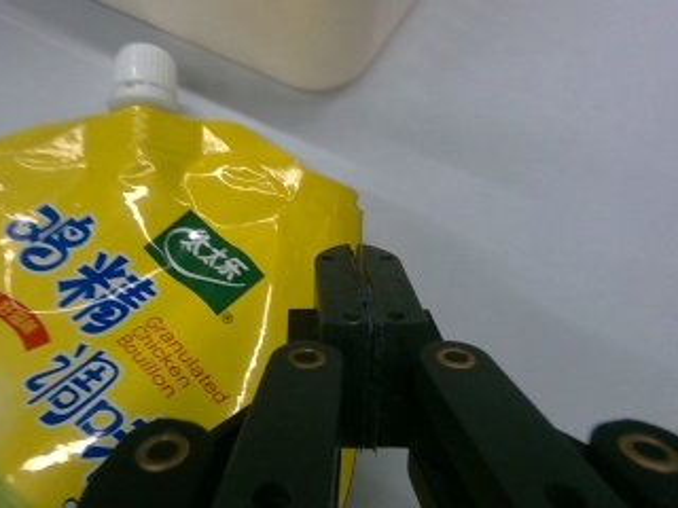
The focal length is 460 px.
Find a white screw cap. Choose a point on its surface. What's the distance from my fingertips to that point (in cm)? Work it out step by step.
Where the fingertips would meet: pixel (349, 280), depth ≈ 11.2 cm
White screw cap: pixel (145, 70), depth ≈ 13.5 cm
Ahead = object depth - fingertip depth = 13.5 - 11.2 = 2.3 cm
Right of the fingertips ≈ -5.8 cm
Down from the fingertips ≈ -6.0 cm
Straight-line distance = √(ahead² + right² + down²) = √(2.3² + (-5.8)² + (-6.0)²) = 8.7 cm
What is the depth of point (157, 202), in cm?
12.7
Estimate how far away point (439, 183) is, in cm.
14.6
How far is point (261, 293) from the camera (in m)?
0.108
